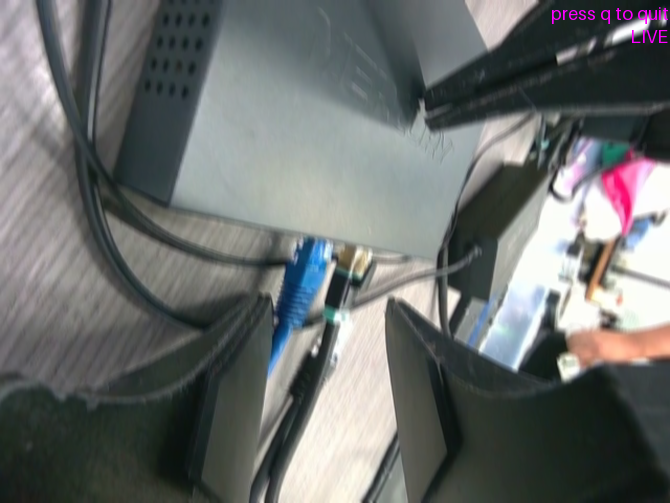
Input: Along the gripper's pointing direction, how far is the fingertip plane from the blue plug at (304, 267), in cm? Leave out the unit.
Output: 0.6
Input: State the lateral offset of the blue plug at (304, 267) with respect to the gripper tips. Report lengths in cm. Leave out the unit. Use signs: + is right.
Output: -0.8
